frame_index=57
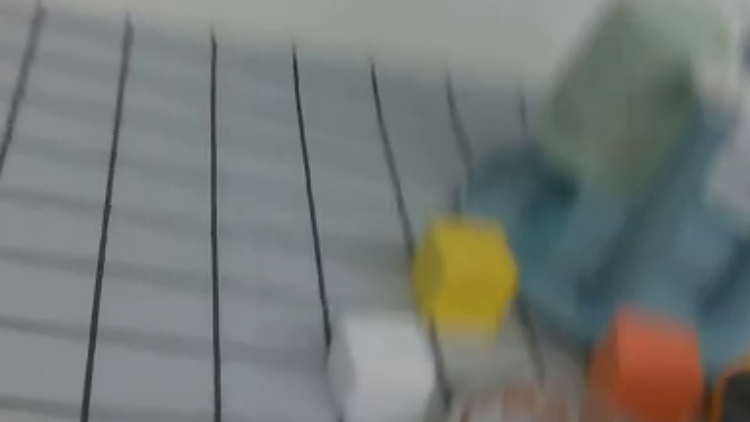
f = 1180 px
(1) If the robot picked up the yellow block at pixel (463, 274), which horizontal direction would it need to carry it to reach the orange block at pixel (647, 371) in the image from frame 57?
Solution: right
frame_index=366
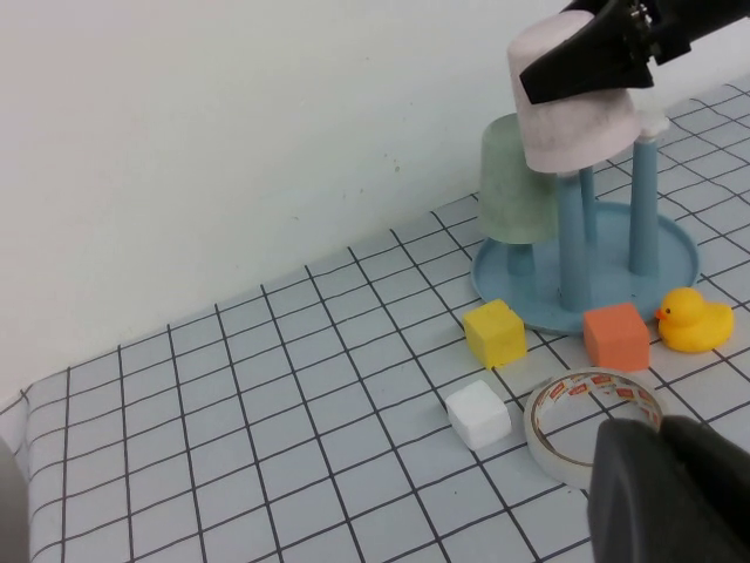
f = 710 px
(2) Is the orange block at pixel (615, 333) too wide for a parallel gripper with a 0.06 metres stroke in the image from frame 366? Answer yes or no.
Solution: No
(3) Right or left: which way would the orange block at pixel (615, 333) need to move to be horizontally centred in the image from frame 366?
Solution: left
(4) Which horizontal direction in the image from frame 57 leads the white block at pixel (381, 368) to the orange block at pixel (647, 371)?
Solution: right
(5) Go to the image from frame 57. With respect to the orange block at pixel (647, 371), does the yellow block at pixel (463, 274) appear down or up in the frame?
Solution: up
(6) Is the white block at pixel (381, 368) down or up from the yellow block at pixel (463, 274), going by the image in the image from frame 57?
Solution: down
